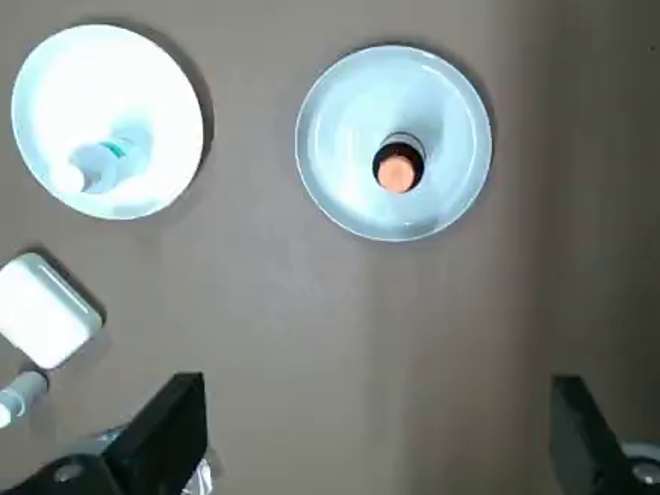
Can you tell me how I should move the hand, sideways, vertically and forward or back, to get to the gray plate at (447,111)?
[a] 34 millimeters left, then 78 millimeters up, then 411 millimeters forward [b] 34 millimeters right, then 78 millimeters up, then 411 millimeters forward [c] 34 millimeters right, then 78 millimeters down, then 411 millimeters forward [d] 34 millimeters left, then 78 millimeters down, then 411 millimeters forward
b
fingertips—the iodophor distance?
[a] 208 millimeters [b] 498 millimeters [c] 322 millimeters [d] 135 millimeters
c
